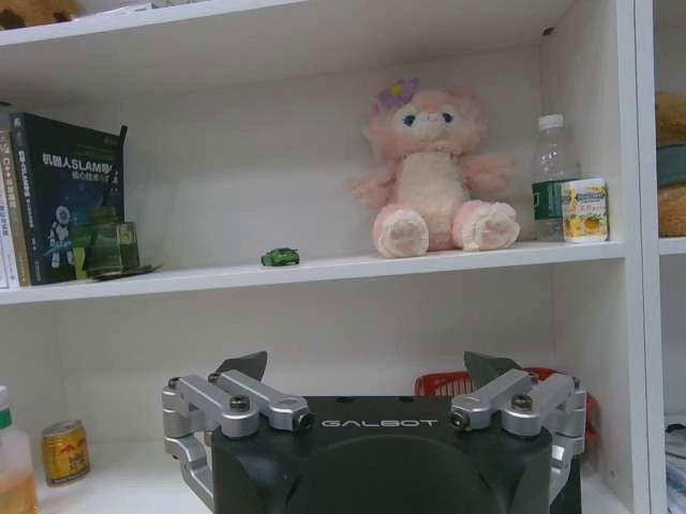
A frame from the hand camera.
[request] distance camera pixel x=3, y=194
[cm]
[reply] Its depth is about 63.1 cm.
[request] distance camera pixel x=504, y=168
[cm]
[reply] Its depth is about 61.5 cm.
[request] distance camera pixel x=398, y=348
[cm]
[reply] Its depth is about 77.6 cm.
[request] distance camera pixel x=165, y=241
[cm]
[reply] Its depth is about 80.7 cm.
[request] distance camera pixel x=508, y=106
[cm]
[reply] Its depth is about 71.7 cm.
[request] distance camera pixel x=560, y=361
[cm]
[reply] Its depth is about 72.6 cm.
